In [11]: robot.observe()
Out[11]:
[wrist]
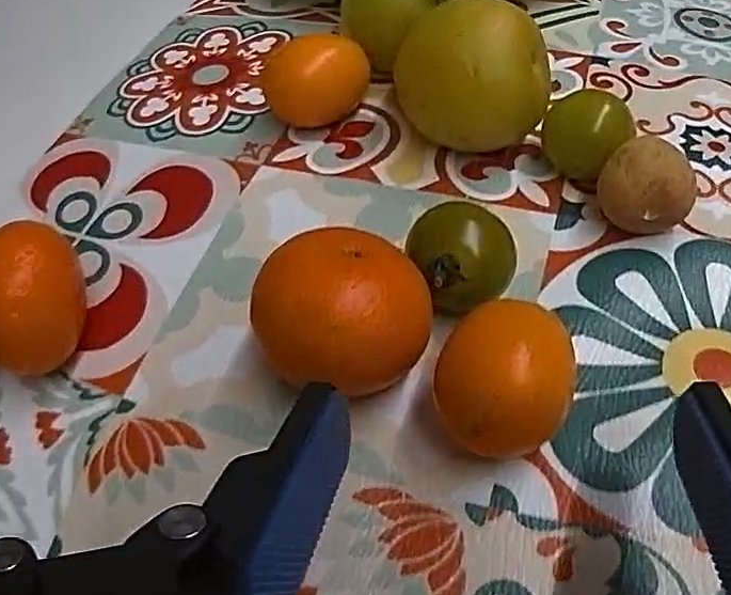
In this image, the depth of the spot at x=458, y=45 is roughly 0.181 m.
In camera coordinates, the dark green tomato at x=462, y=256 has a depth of 0.158 m.
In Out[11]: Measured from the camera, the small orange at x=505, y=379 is 0.134 m away.
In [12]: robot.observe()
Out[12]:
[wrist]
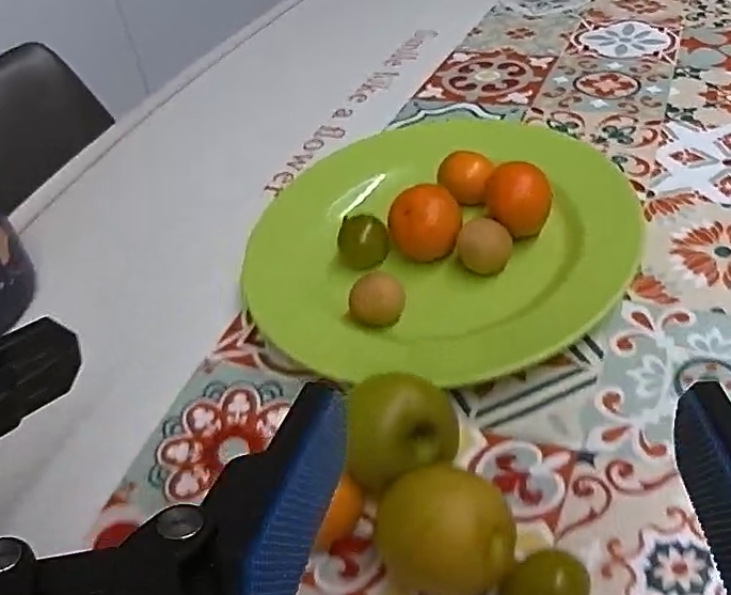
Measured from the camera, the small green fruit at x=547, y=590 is 0.205 m away.
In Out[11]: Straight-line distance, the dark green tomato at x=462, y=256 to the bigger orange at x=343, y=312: 0.035 m.
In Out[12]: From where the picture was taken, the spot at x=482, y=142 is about 0.416 m away.
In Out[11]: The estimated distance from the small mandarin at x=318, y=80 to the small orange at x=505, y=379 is 0.126 m.
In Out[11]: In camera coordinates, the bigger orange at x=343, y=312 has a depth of 0.142 m.
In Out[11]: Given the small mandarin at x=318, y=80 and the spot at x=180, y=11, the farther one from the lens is the spot at x=180, y=11.
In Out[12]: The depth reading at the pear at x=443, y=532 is 0.209 m.
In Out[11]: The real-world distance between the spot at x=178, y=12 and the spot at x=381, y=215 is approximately 0.188 m.
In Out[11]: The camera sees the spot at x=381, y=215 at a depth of 0.201 m.
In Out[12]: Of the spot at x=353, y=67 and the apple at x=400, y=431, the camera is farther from the spot at x=353, y=67.
